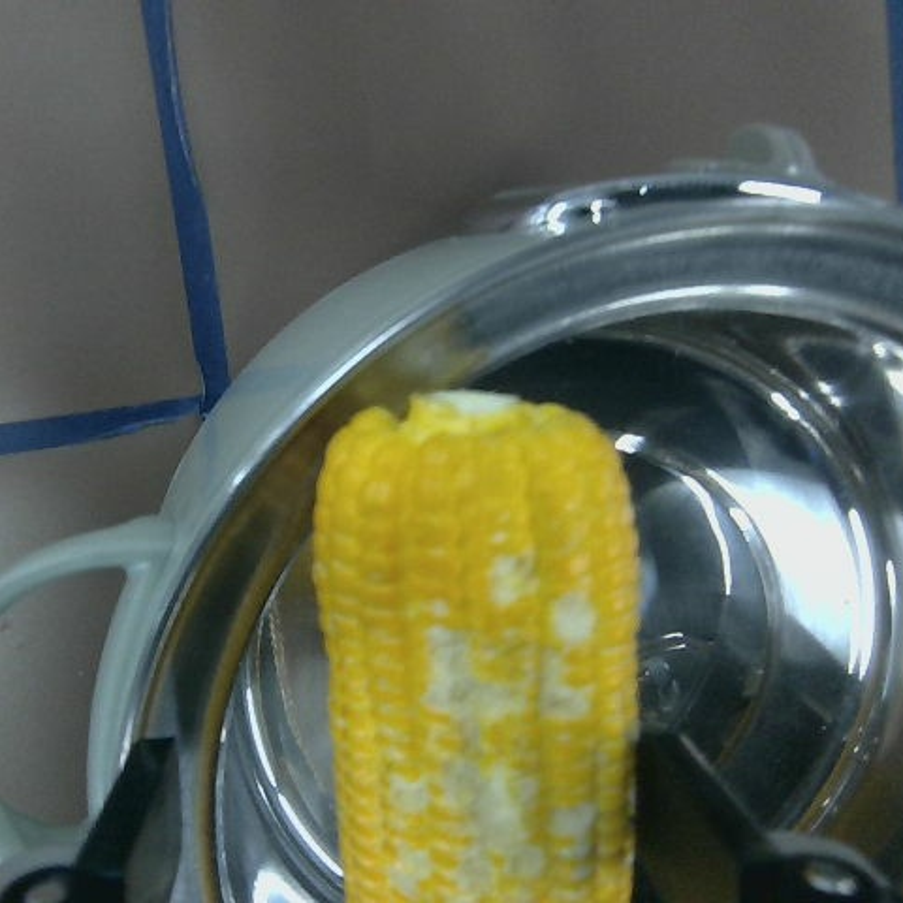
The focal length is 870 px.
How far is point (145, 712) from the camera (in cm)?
15.5
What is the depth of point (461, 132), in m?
0.275
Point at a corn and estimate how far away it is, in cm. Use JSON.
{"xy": [476, 546], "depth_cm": 13.7}
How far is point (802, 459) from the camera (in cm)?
24.3
